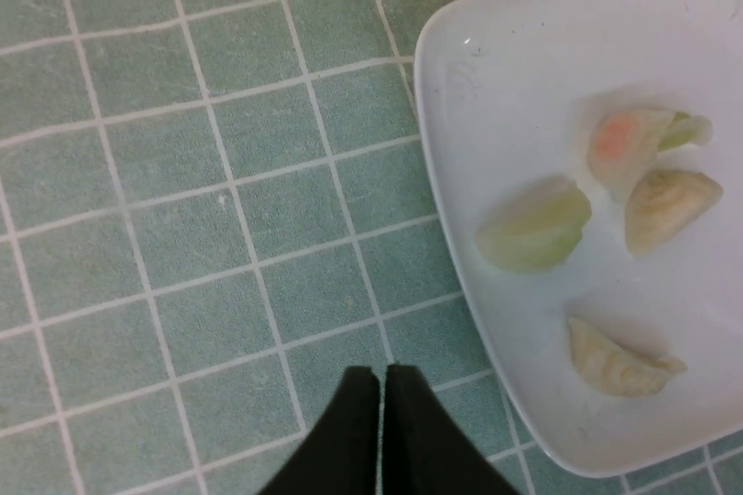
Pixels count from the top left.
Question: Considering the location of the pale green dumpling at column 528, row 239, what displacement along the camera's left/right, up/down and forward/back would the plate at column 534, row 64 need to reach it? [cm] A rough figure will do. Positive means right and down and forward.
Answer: [-1, 9, -2]

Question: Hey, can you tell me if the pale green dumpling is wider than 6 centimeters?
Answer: no

